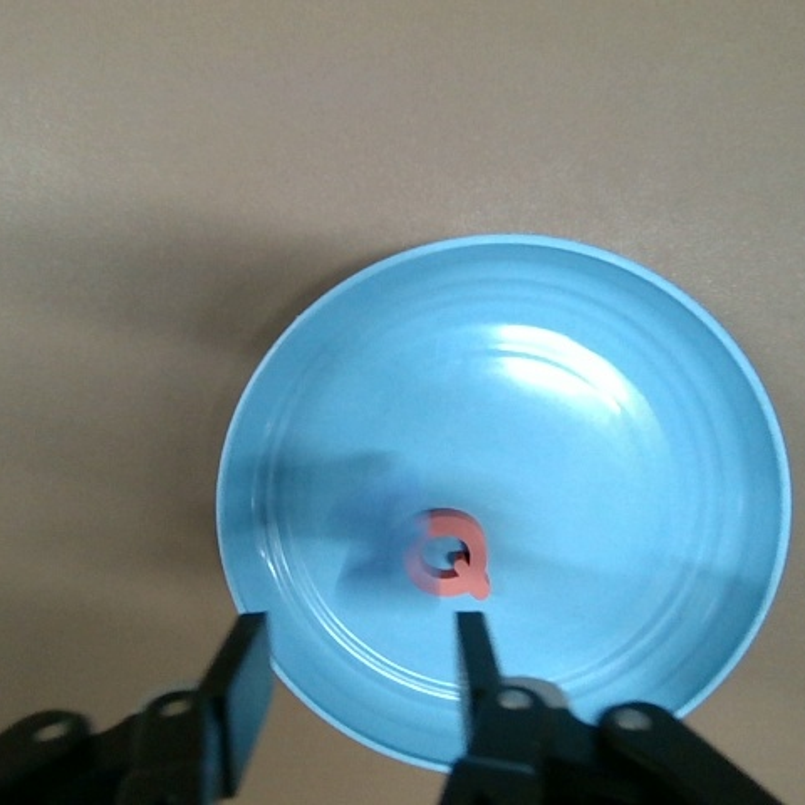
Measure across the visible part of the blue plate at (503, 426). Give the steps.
Actual span ≈ 19.4 cm
Opposite edges: (223, 554), (778, 428)
Span in the image = √((778 − 223)² + (554 − 428)²) = 569 px
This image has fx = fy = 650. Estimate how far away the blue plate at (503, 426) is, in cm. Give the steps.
Depth = focal length × actual span ÷ span in the image = 650 × 19.4 ÷ 569 = 22.2 cm
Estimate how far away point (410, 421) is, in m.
0.242
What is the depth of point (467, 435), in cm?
24.2
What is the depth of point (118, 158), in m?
0.233
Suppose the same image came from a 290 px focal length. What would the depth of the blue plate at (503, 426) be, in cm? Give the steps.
Depth = focal length × actual span ÷ span in the image = 290 × 19.4 ÷ 569 = 9.9 cm
